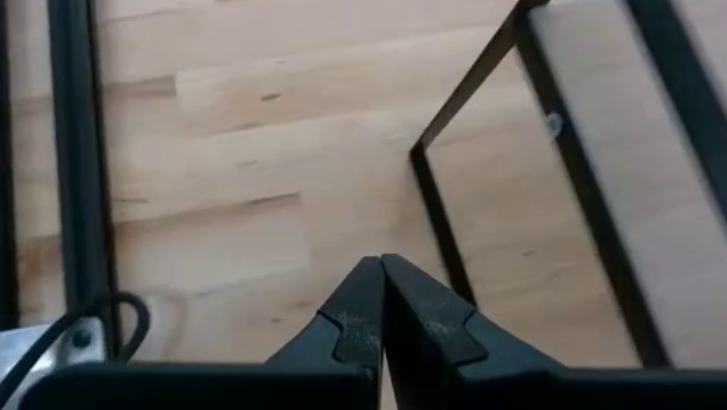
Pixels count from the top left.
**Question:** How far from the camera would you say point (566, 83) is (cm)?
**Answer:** 13.0 cm.

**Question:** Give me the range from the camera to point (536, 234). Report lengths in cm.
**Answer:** 27.5 cm.

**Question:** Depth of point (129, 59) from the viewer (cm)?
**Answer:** 27.1 cm.

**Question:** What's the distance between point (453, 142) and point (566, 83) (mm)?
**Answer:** 151 mm.

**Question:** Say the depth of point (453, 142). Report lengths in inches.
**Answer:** 11.0 in.

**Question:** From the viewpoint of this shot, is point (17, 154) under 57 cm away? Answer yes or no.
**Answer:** Yes.

